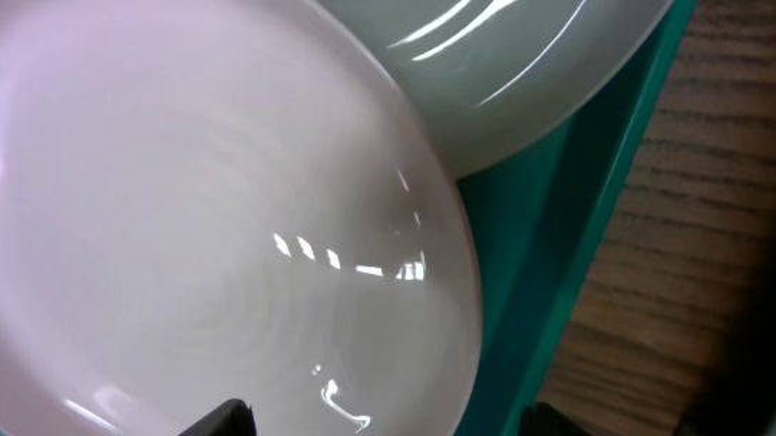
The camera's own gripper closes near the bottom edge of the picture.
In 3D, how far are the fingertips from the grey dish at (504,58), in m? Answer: 0.105 m
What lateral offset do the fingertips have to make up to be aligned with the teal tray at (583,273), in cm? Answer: 5.6 cm right
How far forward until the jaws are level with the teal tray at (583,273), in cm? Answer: 4.5 cm
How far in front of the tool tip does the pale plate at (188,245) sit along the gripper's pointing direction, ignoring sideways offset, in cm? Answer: 7.5 cm
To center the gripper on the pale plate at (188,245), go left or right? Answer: left
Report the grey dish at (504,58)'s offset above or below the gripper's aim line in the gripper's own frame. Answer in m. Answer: 0.068 m up
